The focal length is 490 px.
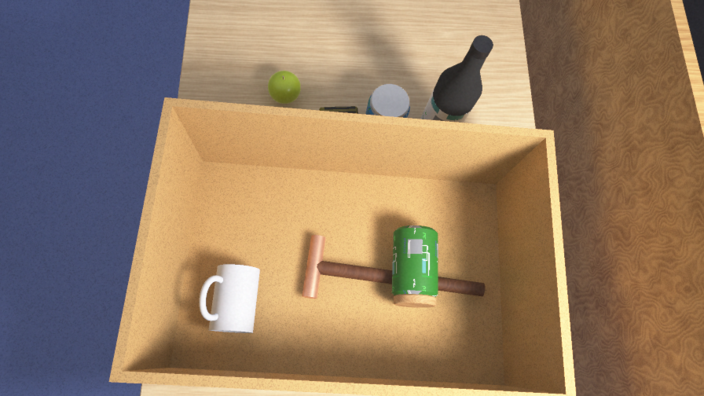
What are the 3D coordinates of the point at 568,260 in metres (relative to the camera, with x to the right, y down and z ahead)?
(0.478, 0.138, 1.078)

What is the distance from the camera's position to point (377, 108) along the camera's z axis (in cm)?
89.2

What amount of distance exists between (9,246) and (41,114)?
0.435m

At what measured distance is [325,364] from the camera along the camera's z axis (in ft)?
2.751

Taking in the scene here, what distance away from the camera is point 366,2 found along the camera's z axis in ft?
3.550

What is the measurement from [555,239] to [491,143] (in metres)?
0.183

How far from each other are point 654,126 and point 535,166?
21.9 cm

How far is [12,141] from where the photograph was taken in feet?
5.069

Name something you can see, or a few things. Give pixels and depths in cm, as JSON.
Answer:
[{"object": "hammer", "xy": [366, 273], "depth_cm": 86.7}, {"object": "jar", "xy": [415, 266], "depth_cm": 82.3}, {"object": "bottle", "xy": [459, 86], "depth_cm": 78.1}, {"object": "mug", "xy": [232, 298], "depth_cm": 79.0}]

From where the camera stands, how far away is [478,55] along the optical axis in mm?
713

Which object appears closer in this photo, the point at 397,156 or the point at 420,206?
the point at 397,156

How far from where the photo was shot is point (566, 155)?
3.597 feet

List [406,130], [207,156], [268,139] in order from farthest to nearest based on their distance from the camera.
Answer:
[207,156]
[268,139]
[406,130]

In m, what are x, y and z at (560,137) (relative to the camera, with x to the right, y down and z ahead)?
(0.481, -0.140, 1.127)

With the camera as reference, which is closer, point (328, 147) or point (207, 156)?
point (328, 147)

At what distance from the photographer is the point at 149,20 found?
1.719 meters

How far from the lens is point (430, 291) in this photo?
0.817 metres

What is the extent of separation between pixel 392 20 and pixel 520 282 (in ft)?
2.039
